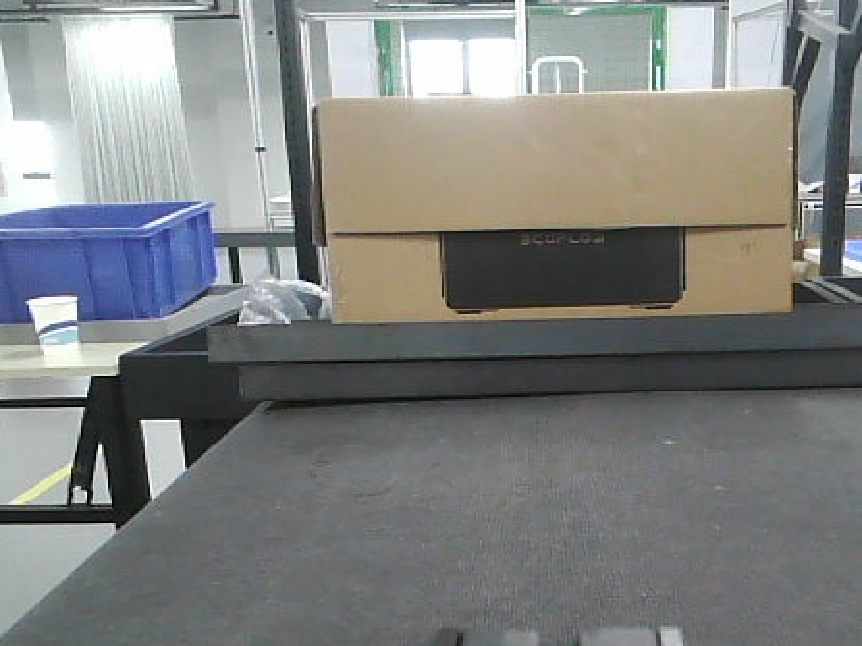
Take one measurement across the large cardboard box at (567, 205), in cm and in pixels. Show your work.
Real size ≈ 48.4 cm
Edges: (322, 211), (790, 200)
Size in pixels = √((790 − 322)² + (211 − 200)²) = 468 px
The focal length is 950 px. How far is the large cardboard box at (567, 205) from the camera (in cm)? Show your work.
Depth = focal length × real size / size in pixels = 950 × 48.4 / 468 = 98.2 cm
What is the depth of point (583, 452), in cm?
77.5
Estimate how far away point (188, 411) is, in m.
1.033
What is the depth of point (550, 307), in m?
1.022
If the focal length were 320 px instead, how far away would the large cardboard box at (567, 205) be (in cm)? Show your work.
Depth = focal length × real size / size in pixels = 320 × 48.4 / 468 = 33.1 cm
